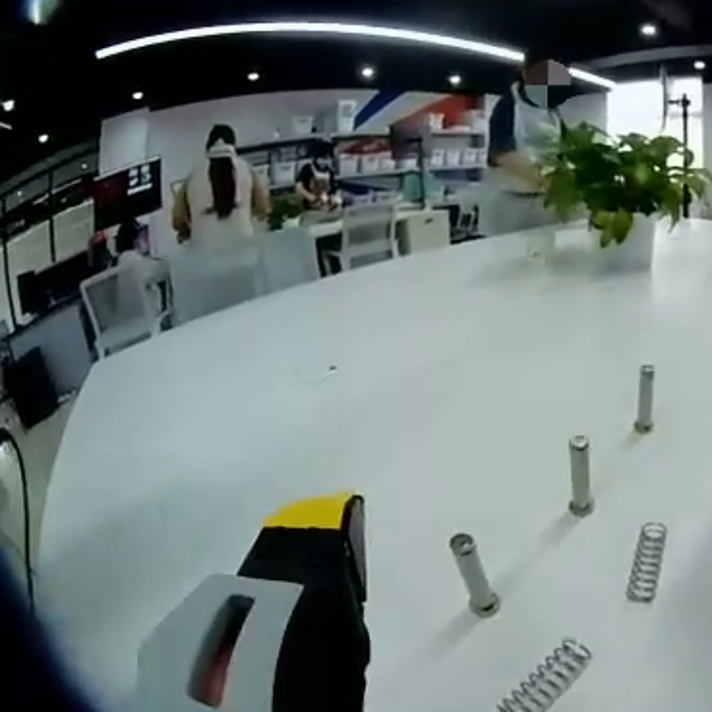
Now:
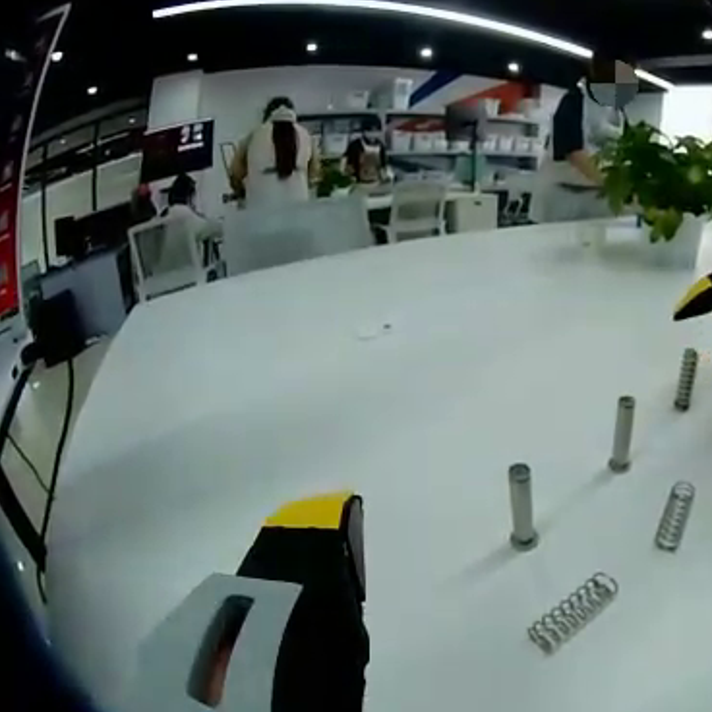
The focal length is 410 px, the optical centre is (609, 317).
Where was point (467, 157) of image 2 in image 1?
[415, 175]
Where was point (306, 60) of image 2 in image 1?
[249, 90]
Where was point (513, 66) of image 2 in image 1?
[455, 79]
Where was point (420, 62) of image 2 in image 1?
[362, 82]
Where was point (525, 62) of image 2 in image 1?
[466, 74]
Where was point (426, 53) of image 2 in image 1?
[367, 72]
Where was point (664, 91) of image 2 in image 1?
[608, 91]
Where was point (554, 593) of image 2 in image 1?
[522, 664]
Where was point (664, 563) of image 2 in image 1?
[640, 617]
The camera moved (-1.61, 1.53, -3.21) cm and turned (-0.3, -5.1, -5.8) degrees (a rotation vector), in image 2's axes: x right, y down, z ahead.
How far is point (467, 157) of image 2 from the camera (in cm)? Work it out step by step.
Same point in image 1: (415, 175)
Lens distortion: too large to triangulate
Estimated depth ≈ 378.7 cm
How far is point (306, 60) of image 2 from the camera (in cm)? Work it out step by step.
Same point in image 1: (249, 90)
Lens distortion: too large to triangulate
Estimated depth ≈ 318.4 cm
